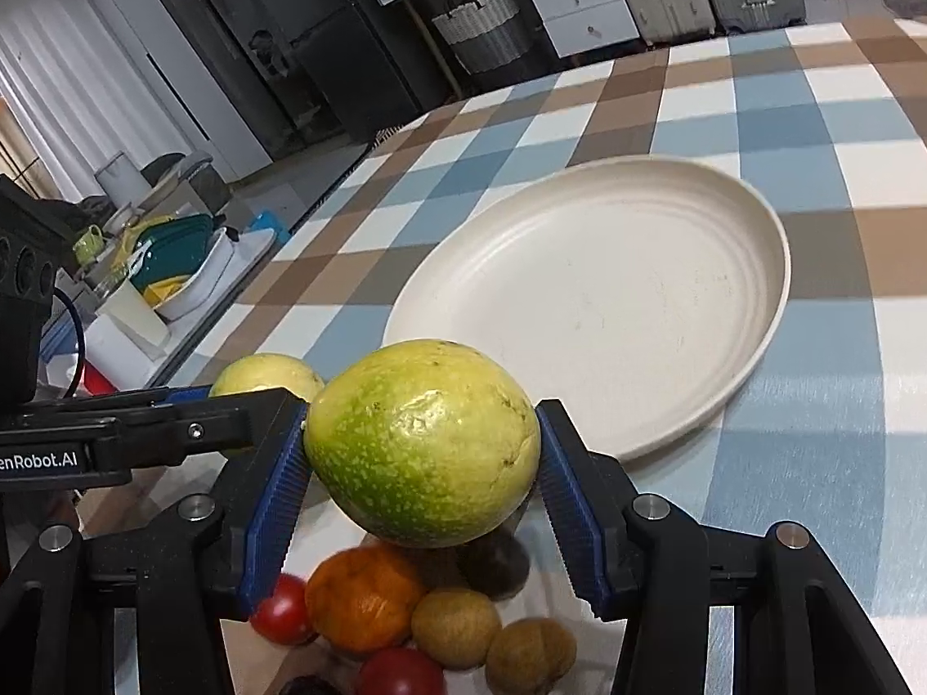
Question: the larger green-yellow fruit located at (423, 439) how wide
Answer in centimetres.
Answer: ~4.5 centimetres

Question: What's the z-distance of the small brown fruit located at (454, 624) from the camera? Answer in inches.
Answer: ~5.0 inches

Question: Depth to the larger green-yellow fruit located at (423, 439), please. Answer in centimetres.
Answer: ~9.1 centimetres

